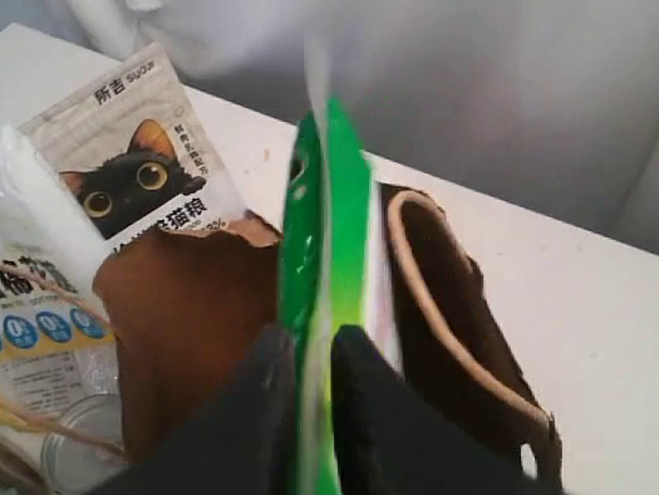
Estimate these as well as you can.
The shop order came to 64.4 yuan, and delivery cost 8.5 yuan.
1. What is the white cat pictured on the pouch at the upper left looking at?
The cat pictured on that pouch is black, not white, and it seems to be looking out towards the viewer.
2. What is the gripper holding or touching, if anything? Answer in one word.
Packet
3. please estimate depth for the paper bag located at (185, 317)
37.0 cm.
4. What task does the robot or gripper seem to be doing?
It seems to be putting a green packet into a brown bag or taking it out.
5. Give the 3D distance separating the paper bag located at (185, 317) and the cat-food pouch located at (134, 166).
24.4 cm.
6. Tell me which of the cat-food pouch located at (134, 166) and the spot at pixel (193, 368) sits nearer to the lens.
The spot at pixel (193, 368).
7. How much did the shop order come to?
The shop order came to 64.4 yuan.
